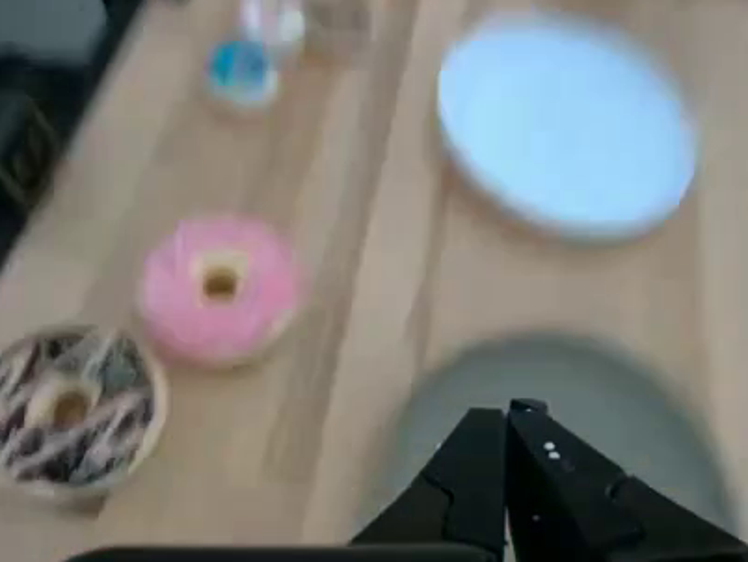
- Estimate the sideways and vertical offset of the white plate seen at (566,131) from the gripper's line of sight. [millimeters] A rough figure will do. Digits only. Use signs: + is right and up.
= [76, 31]
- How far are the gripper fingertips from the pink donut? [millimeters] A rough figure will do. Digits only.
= 246
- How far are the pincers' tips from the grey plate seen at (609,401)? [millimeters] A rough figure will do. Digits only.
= 261
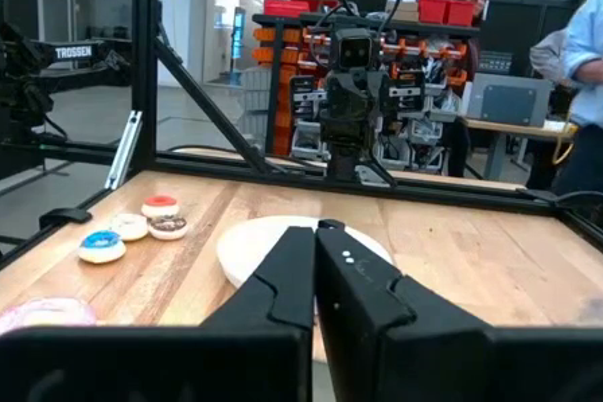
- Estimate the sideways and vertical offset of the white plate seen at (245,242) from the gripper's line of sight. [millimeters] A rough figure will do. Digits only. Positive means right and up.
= [-40, -210]
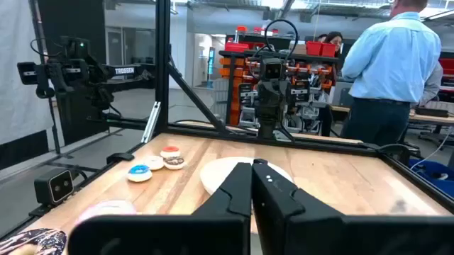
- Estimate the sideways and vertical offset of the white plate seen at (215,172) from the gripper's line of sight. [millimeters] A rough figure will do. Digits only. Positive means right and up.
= [-39, -210]
